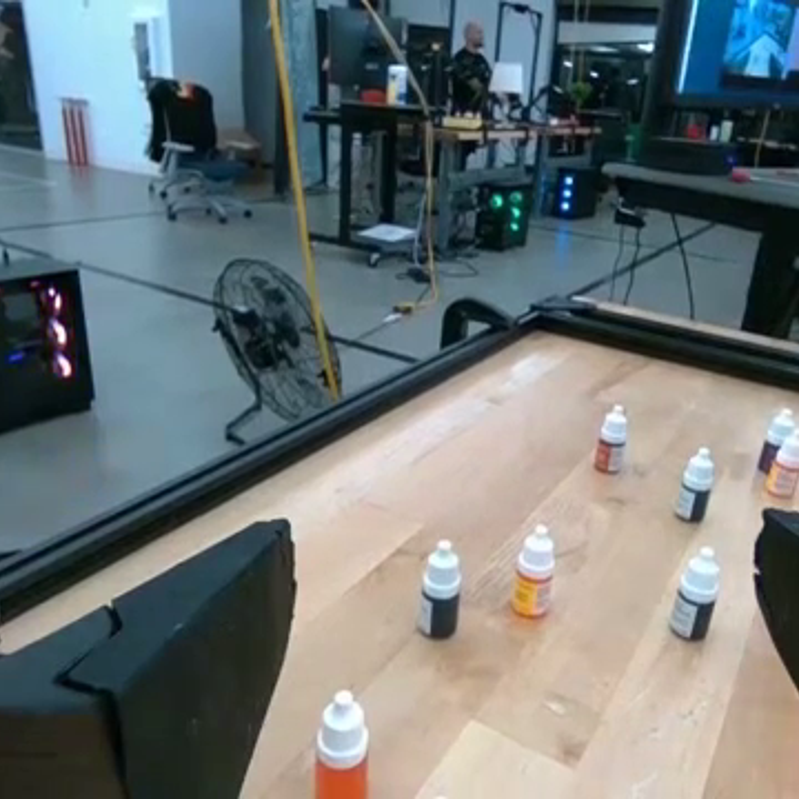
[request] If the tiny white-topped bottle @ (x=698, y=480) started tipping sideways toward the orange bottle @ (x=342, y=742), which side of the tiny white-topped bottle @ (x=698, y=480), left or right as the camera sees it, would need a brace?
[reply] Left
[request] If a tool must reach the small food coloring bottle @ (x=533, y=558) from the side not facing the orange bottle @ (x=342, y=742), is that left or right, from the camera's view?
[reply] Right
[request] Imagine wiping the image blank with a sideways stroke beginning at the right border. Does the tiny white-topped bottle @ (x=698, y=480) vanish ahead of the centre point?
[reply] Yes
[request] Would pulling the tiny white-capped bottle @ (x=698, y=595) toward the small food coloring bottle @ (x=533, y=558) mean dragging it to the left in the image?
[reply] Yes
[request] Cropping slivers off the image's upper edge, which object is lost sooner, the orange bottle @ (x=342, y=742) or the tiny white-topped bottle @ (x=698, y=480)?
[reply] The tiny white-topped bottle
